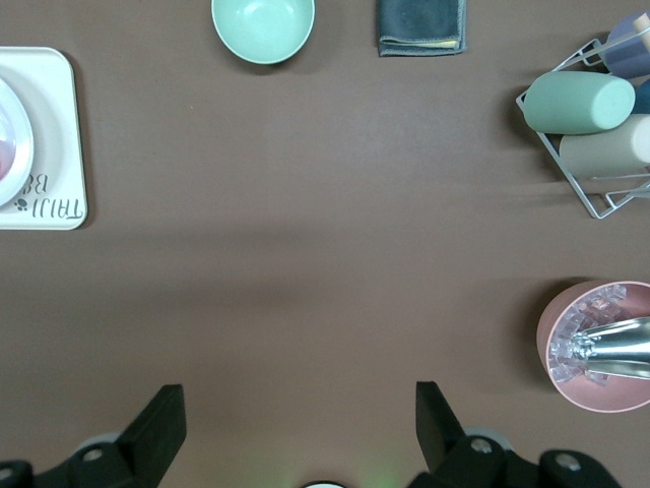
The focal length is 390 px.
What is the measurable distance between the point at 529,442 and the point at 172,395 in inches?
28.64

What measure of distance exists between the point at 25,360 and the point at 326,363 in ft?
1.675

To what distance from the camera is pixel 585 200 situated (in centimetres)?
58.9

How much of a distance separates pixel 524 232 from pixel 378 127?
278mm

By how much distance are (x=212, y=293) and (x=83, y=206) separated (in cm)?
23.9

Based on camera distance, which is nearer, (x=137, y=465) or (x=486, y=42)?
(x=137, y=465)

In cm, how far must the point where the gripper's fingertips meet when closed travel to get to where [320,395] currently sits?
53.6

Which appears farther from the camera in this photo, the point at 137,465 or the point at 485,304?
the point at 485,304

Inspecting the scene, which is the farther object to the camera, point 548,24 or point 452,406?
point 452,406

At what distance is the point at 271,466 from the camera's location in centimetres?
69.0

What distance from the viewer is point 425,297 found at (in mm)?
629

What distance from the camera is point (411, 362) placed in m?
0.649

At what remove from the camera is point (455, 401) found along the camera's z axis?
66.0 cm

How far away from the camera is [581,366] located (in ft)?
1.912

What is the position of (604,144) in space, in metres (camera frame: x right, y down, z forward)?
(0.327, -0.119, 0.459)

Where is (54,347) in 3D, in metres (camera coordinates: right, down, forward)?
(-0.460, 0.171, 0.655)

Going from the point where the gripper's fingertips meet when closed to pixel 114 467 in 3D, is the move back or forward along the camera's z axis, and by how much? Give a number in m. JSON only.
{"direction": "back", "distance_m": 0.066}

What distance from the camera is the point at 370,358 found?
2.131 ft

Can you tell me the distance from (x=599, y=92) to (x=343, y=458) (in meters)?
0.655

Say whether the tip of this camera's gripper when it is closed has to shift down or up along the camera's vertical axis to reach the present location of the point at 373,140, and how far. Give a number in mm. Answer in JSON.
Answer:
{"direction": "up", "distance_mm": 216}

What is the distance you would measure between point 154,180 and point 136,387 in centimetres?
35.5

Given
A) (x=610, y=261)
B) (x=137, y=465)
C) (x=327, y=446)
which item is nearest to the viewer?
(x=137, y=465)

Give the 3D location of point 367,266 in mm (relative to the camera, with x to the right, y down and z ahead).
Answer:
(63, 33, 621)

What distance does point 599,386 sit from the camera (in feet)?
1.949

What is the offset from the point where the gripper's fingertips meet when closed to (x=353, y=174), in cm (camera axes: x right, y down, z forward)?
(5.1, -16.7, 43.2)

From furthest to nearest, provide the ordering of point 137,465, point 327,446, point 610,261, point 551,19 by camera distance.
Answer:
point 327,446 → point 610,261 → point 551,19 → point 137,465

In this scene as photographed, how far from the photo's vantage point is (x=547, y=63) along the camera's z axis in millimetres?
562
